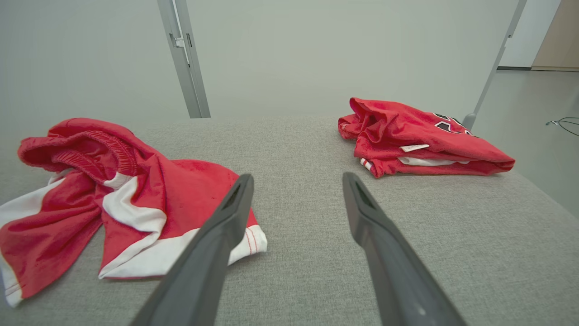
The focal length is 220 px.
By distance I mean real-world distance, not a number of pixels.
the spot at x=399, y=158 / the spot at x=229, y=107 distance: 61.4 centimetres
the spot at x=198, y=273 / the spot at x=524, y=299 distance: 25.2 centimetres
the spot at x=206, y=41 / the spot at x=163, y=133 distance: 40.2 centimetres
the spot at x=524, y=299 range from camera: 16.9 centimetres
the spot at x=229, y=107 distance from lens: 76.4 centimetres
